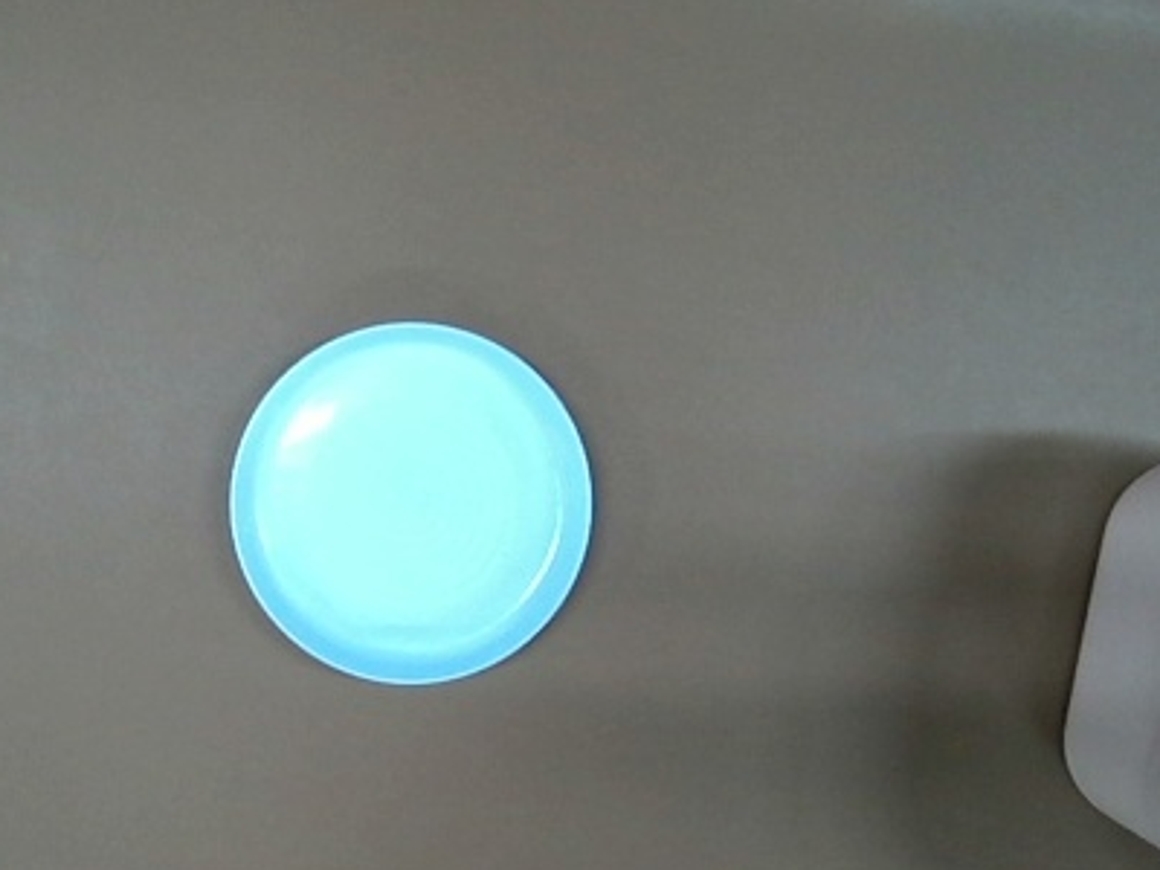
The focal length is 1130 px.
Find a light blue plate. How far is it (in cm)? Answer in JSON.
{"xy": [410, 468], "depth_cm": 59.0}
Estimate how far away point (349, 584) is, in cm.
59.5
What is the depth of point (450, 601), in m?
0.595
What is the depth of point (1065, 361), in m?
0.593
